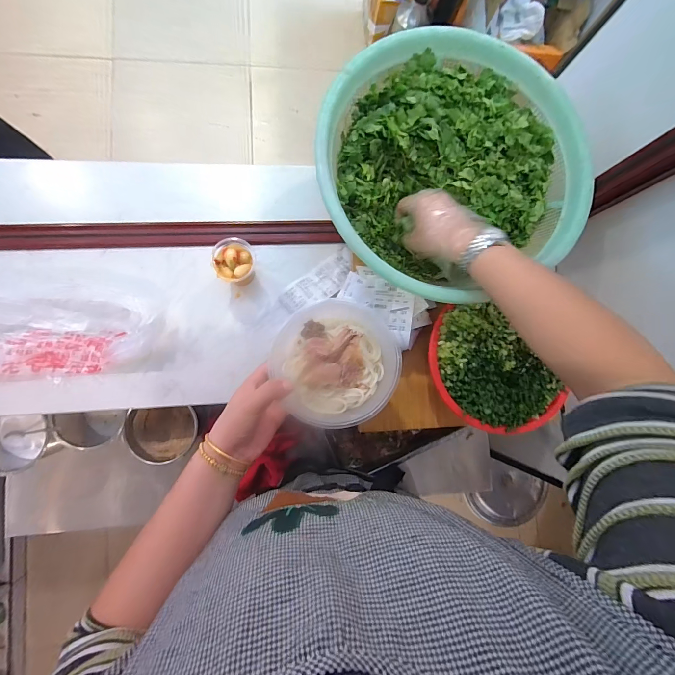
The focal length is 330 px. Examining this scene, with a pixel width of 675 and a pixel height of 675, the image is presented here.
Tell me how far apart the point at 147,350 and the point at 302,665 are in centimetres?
42.6

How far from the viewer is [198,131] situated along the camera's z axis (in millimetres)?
1343

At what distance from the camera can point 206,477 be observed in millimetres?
350

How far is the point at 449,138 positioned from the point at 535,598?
49.3 cm

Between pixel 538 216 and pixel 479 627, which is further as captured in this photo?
pixel 538 216

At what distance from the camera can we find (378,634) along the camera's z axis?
0.639ft

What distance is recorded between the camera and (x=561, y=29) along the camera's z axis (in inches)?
36.35

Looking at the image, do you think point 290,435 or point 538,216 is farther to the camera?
point 290,435

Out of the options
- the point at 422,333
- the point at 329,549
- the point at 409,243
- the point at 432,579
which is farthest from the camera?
the point at 422,333

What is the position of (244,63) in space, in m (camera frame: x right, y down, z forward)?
(-0.381, -1.119, 1.355)

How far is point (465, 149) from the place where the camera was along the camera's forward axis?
0.457 metres

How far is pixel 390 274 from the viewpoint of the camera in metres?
0.410

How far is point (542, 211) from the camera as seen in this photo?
46.7 centimetres

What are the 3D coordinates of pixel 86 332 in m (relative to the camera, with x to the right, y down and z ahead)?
(-0.375, -0.007, 0.496)

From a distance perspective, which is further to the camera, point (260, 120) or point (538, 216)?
point (260, 120)

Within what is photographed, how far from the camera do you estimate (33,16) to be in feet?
4.088

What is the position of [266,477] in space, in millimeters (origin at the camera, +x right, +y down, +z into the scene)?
(-128, 253, 601)

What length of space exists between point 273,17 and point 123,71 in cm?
64.0

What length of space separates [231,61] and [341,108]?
4.329 ft

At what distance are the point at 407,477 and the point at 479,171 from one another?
539 mm

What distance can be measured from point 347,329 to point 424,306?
12.1 cm

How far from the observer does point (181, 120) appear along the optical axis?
1339 mm

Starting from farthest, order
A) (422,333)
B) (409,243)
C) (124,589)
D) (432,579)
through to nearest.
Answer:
(422,333), (409,243), (124,589), (432,579)
